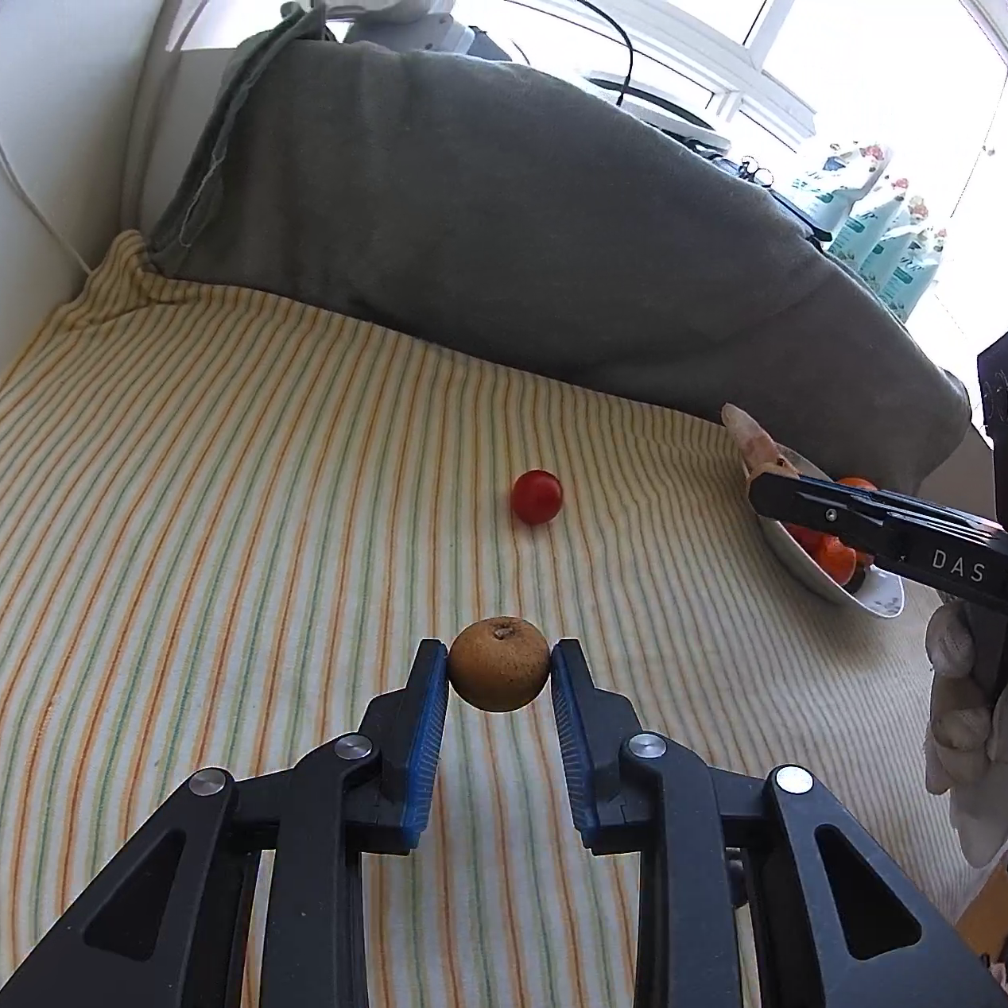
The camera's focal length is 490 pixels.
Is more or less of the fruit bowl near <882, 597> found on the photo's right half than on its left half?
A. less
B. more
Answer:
B
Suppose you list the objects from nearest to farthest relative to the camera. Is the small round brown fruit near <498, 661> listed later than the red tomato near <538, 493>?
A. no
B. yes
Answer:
A
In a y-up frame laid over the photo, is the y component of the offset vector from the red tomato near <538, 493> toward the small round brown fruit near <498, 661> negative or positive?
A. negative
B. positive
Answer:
A
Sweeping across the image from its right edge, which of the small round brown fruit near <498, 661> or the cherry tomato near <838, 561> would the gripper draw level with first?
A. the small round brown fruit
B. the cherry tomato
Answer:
B
